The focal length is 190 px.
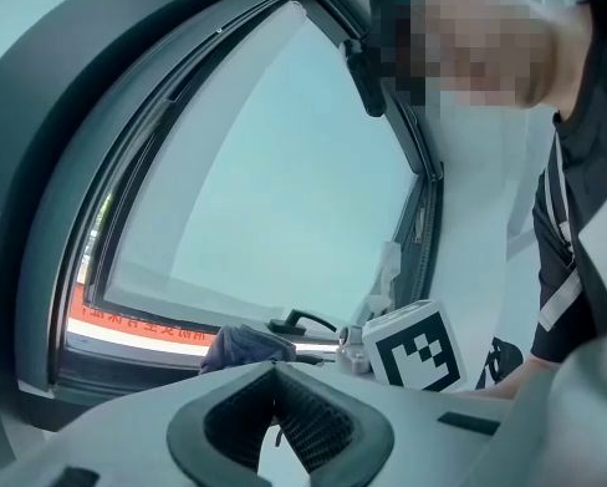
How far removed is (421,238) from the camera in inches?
28.29

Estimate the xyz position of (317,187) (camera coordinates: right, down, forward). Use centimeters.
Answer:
(3.5, -13.2, 44.6)

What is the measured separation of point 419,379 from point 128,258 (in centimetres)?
37.0

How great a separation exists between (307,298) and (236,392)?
438 millimetres

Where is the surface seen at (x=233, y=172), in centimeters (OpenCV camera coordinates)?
(-12.0, -12.9, 31.4)

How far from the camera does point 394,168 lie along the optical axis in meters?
0.683

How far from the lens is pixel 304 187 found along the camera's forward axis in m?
0.421

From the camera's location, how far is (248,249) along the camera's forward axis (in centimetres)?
35.5

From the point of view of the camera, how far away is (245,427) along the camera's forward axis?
61mm

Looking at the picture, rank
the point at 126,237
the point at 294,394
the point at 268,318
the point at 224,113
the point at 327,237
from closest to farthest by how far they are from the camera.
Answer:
the point at 294,394
the point at 126,237
the point at 224,113
the point at 268,318
the point at 327,237

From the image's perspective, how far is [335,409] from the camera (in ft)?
0.184

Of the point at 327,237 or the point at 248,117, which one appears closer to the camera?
the point at 248,117

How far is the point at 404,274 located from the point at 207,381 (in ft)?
2.551

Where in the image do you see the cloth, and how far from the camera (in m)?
(243, 345), 0.151 m

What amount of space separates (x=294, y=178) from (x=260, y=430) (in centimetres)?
40.7

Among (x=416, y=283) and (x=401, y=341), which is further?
(x=416, y=283)

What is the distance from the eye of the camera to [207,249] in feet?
0.991

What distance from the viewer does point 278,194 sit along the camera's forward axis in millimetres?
380
